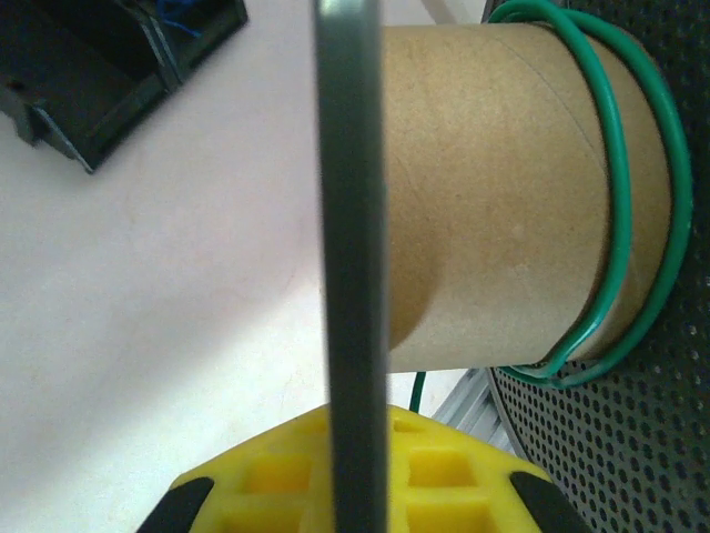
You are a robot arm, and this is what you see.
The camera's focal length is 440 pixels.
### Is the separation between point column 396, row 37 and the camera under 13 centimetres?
yes

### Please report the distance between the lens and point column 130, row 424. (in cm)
34.3 centimetres

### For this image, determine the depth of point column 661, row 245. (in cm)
8.3 centimetres

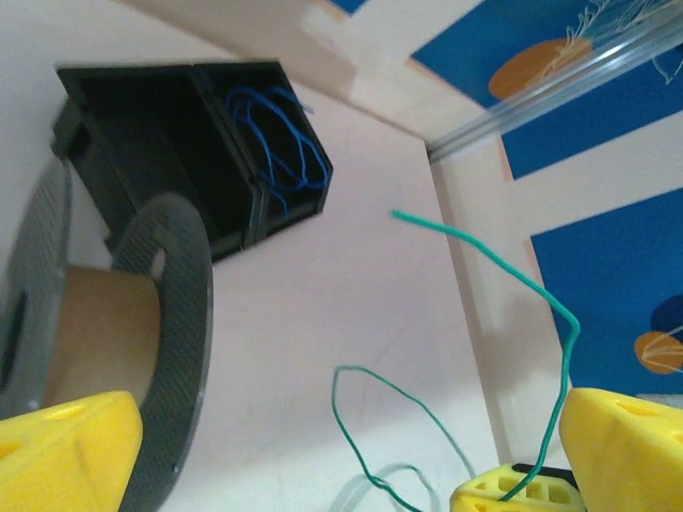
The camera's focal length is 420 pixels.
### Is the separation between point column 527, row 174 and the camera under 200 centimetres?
yes

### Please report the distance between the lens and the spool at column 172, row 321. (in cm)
22.3 centimetres

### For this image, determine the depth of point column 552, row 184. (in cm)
74.4 centimetres

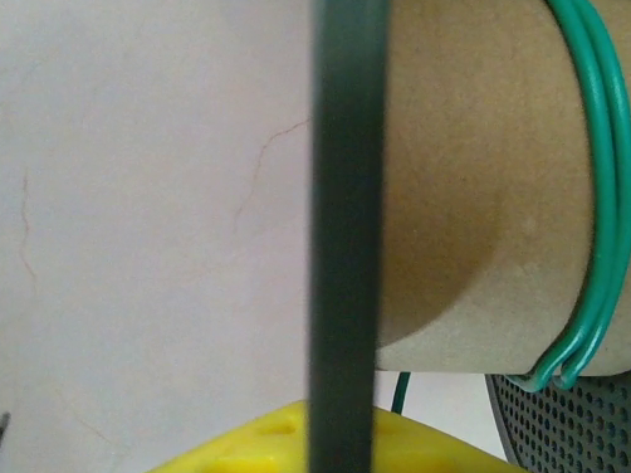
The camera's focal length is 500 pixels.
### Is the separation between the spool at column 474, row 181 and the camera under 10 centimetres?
yes

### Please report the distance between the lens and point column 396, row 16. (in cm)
8.6 centimetres

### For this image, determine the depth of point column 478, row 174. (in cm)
8.3 centimetres

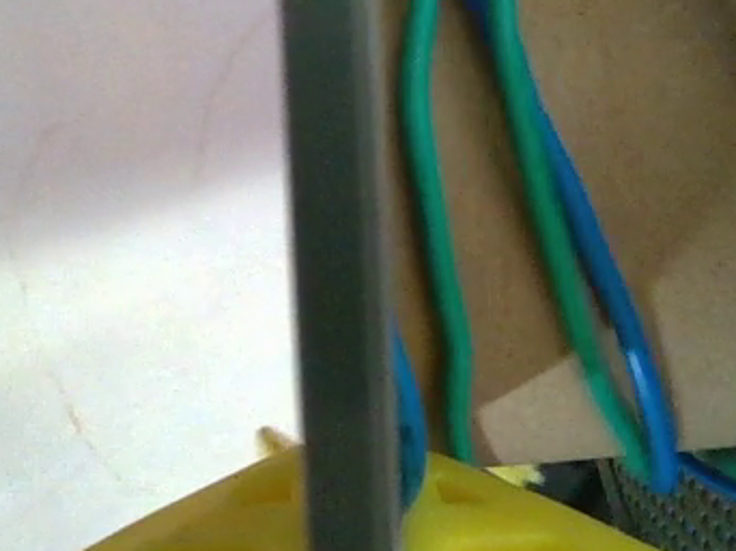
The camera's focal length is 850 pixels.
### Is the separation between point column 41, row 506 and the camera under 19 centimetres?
no

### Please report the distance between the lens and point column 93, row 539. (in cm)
45.2 centimetres

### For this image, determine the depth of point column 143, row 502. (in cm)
47.8 centimetres

